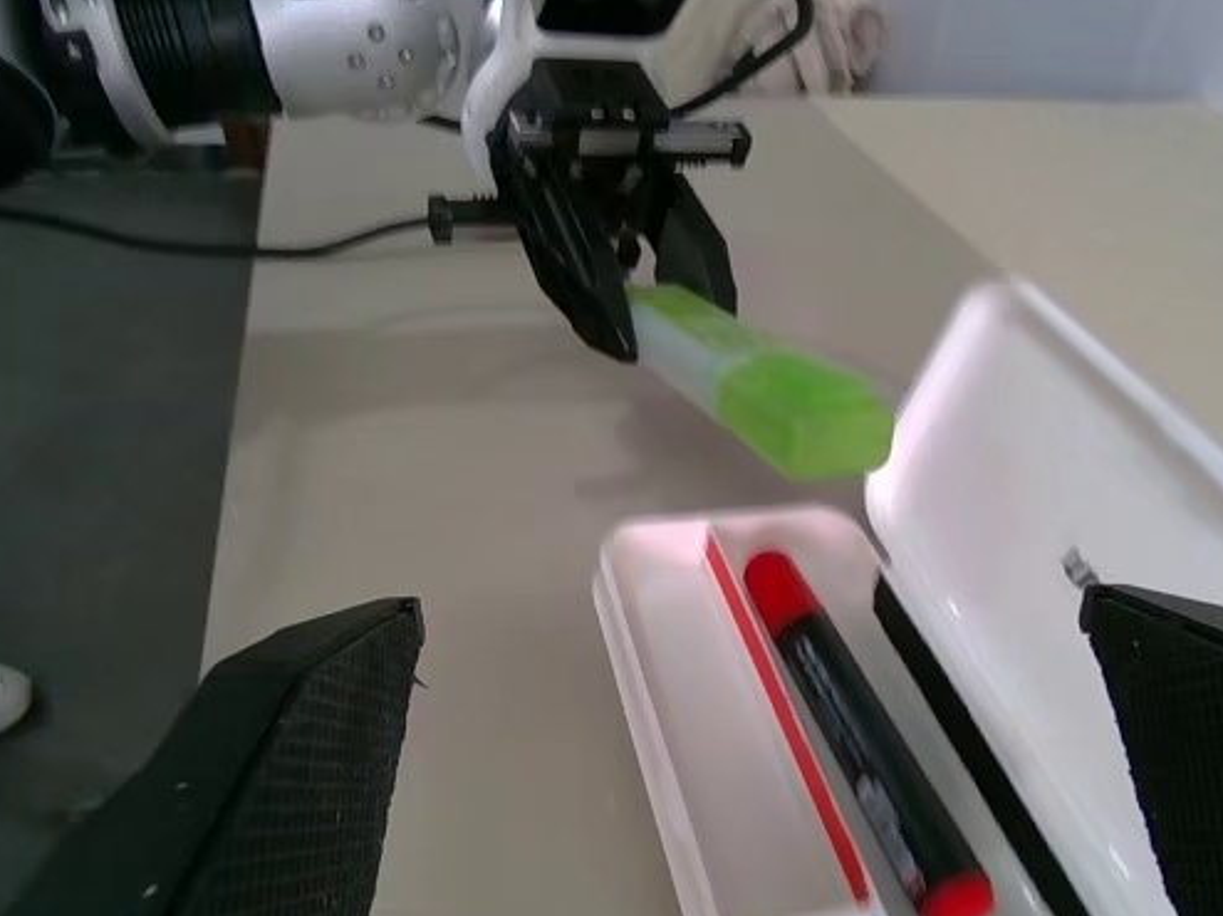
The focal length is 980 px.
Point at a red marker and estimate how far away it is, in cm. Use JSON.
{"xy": [932, 860], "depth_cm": 22.1}
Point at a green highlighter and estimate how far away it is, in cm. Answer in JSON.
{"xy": [805, 414], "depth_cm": 22.7}
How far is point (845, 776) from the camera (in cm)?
24.7
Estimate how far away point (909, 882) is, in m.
0.223
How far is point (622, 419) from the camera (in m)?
0.388
